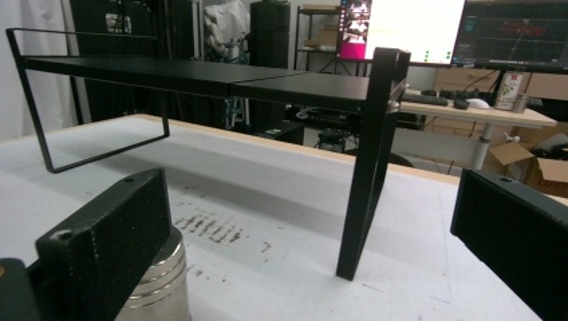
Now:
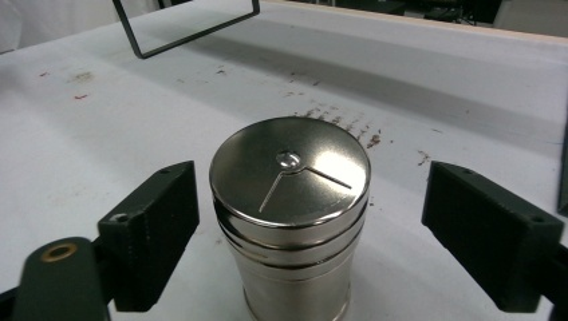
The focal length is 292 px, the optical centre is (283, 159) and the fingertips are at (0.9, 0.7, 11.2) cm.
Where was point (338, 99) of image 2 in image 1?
[216, 207]
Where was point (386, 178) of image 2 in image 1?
[238, 262]
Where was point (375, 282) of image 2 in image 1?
out of view
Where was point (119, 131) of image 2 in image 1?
[22, 238]
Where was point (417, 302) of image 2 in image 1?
out of view
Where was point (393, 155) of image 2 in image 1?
[246, 246]
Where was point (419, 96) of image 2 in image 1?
[275, 204]
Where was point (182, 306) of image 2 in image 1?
out of view
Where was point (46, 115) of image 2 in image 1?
out of view
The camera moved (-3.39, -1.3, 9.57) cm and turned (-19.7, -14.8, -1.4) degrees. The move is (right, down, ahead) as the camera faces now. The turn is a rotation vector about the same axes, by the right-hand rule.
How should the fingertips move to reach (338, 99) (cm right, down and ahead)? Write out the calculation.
In image 1: (216, 207)
Lens distortion: small
With the camera's turn undone = (216, 207) rotated by (19.7, 14.8, 1.4) degrees = (293, 104)
Disparity in x = 293 − 338 = -45 px
Pixels from centre = 293 − 283 = 10 px
Depth = (focal length × move right − pixels from centre × move ahead) / disparity = (292 × (-3.39) − 10 × 9.57) / (-45) = (-989.88 − 95.7) / (-45) = -1085.58 / (-45) = 24.1 cm
Right of the camera = (x − centre x) × depth / focal length = (338 − 283) × 24.1 / 292 = 4.5 cm
Down from the camera = (y − centre y) × depth / focal length = (99 − 159) × 24.1 / 292 = -5.0 cm
From the fingertips = (right, down, depth) − fingertips = (4.5, -5.0, 24.1) − (0.9, 0.7, 11.2) = (3.6, -5.7, 12.9) cm
Between the fingers? no
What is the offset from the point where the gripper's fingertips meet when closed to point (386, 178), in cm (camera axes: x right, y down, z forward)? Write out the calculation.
In image 1: (238, 262)
Lens distortion: small
With the camera's turn undone = (238, 262) rotated by (19.7, 14.8, 1.4) degrees = (314, 157)
Disparity in x = 314 − 386 = -72 px
Pixels from centre = 314 − 283 = 31 px
Depth = (focal length × move right − pixels from centre × move ahead) / disparity = (292 × (-3.39) − 31 × 9.57) / (-72) = (-989.88 − 296.67) / (-72) = -1286.55 / (-72) = 17.9 cm
Right of the camera = (x − centre x) × depth / focal length = (386 − 283) × 17.9 / 292 = 6.3 cm
Down from the camera = (y − centre y) × depth / focal length = (178 − 159) × 17.9 / 292 = 1.2 cm
From the fingertips = (right, down, depth) − fingertips = (6.3, 1.2, 17.9) − (0.9, 0.7, 11.2) = (5.4, 0.5, 6.7) cm
Between the fingers? no
